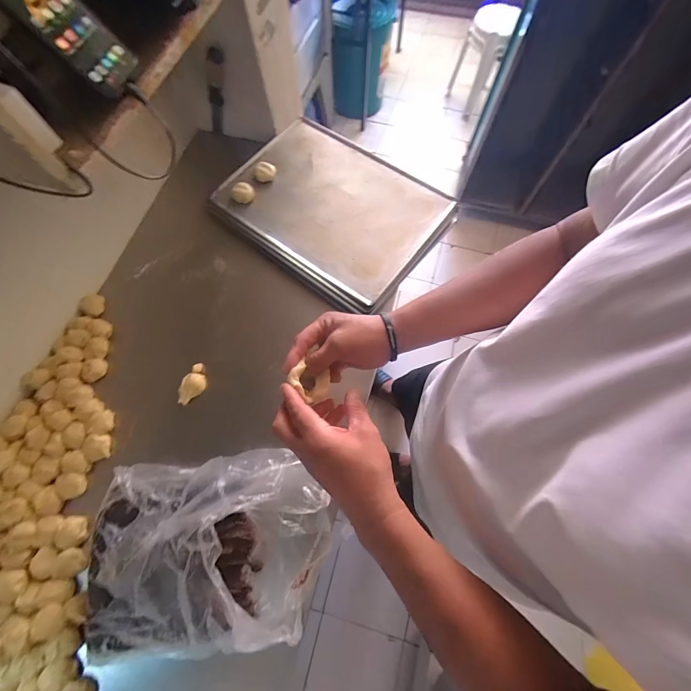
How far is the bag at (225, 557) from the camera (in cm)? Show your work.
Edge pixels: (91, 538), (330, 538)
Physical size ≈ 33.5 cm
Size in the image = 330 - 91 = 239 px
Focal length ≈ 320 px
Distance = focal length * physical size / size in the image = 320 * 33.5 / 239 = 44.9 cm
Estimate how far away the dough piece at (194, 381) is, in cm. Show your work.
Edge pixels: (205, 367), (178, 403)
Physical size ≈ 8.3 cm
Size in the image = sqrt((205 - 178)^2 + (403 - 367)^2) = 45 px
Distance = focal length * physical size / size in the image = 320 * 8.3 / 45 = 59.0 cm
